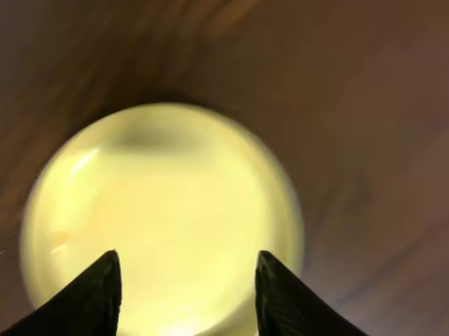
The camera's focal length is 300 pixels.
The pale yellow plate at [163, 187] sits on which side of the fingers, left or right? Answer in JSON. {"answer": "left"}
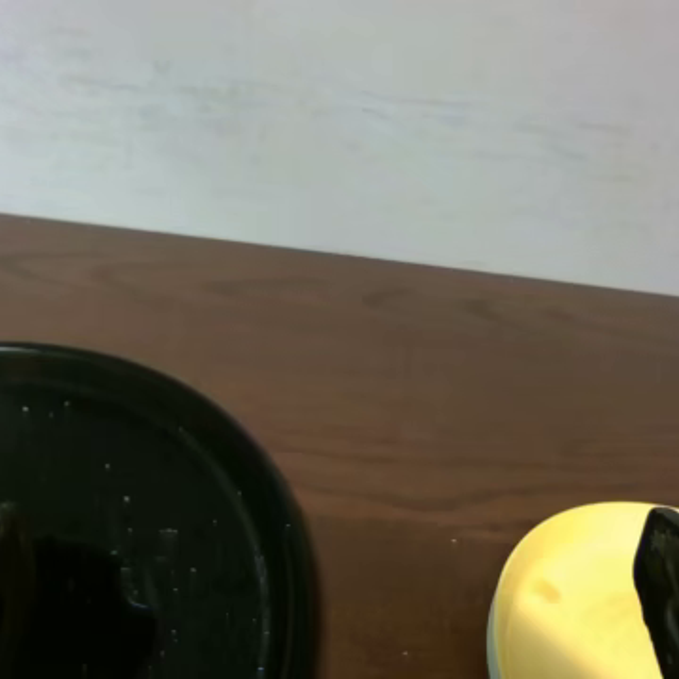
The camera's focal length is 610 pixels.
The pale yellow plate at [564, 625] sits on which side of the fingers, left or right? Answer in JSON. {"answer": "right"}
